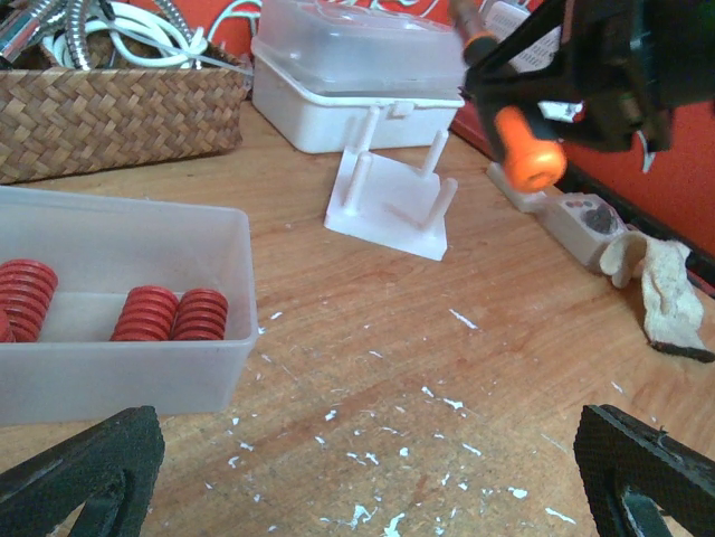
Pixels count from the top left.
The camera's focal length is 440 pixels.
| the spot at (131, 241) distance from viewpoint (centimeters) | 26.4 |
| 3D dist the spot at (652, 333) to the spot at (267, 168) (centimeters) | 42.7 |
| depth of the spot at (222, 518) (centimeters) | 20.8 |
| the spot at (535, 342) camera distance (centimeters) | 37.5 |
